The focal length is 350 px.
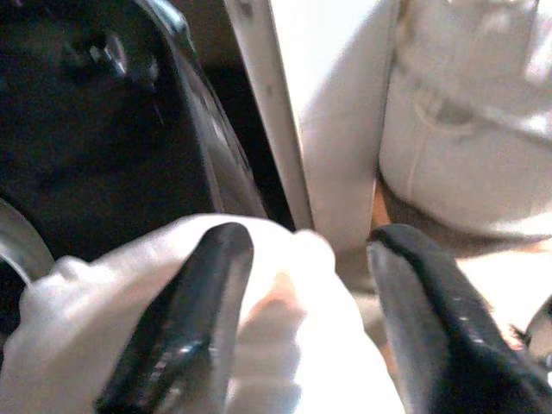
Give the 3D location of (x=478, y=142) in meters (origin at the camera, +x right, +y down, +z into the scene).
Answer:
(0.230, -0.074, 0.402)

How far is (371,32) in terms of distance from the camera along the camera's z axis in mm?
414

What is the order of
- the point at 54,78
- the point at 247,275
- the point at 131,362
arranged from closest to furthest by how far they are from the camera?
the point at 131,362, the point at 247,275, the point at 54,78

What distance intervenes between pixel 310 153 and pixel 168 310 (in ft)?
1.728

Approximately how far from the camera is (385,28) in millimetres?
412

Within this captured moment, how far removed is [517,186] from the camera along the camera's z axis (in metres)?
0.434

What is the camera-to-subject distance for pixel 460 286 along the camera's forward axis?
0.219ft

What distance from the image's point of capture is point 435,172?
477 mm

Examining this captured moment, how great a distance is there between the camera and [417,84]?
425 millimetres

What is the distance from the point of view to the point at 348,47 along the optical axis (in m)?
0.424

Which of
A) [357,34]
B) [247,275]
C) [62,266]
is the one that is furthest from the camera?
[357,34]

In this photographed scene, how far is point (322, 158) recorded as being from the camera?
0.599 metres

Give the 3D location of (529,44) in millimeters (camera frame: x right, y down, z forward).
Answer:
(229, -149, 319)

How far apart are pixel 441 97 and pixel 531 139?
10.6 centimetres

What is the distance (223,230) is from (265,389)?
5.2 centimetres

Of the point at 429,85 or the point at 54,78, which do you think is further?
the point at 429,85

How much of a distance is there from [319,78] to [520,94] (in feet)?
0.731

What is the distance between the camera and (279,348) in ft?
0.379

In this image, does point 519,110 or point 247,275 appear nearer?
point 247,275

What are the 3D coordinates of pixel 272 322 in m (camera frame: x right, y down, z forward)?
(-0.002, 0.040, 0.121)

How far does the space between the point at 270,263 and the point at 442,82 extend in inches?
14.11

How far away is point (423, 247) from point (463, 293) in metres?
0.017

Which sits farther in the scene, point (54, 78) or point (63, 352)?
point (54, 78)
